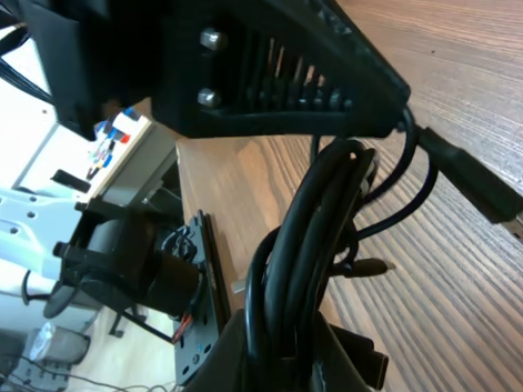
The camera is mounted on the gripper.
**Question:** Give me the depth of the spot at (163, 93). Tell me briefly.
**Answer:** Somewhere near 126 mm.

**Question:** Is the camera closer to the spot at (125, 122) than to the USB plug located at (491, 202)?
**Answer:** no

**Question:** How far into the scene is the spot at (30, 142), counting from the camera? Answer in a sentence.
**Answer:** It's about 2244 mm away.

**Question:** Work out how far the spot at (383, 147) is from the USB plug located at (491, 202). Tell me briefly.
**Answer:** Roughly 244 mm.

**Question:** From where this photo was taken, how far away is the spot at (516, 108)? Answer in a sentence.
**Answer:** It's roughly 251 mm from the lens.

